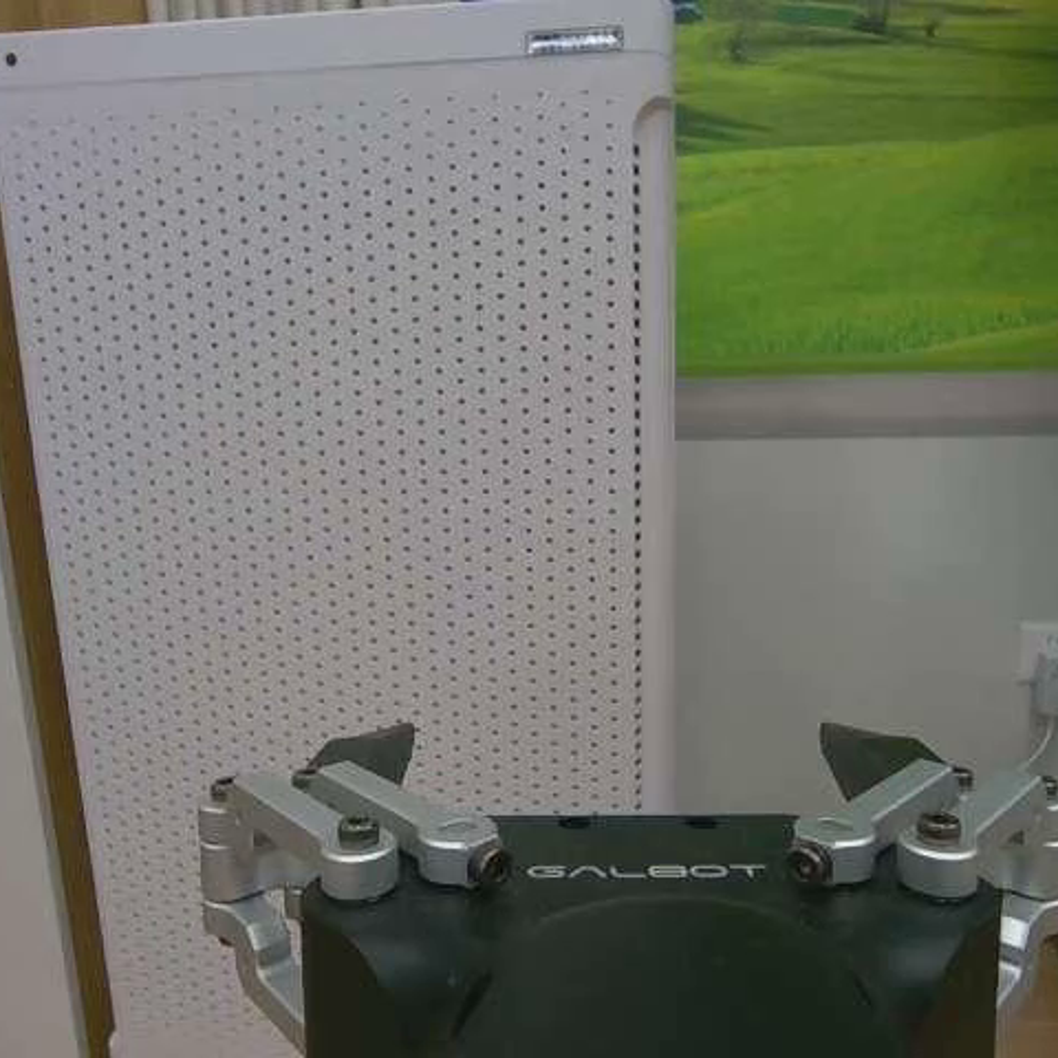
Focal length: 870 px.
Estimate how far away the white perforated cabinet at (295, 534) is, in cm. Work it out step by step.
Real size ~ 54.1 cm
Edge pixels: (49, 552), (671, 507)
Apparent size = sqrt((671 - 49)**2 + (552 - 507)**2) = 624 px
Depth = focal length * real size / apparent size = 870 * 54.1 / 624 = 75.4 cm
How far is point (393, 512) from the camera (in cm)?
70.8
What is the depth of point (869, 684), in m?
1.231
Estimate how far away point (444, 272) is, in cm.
66.3
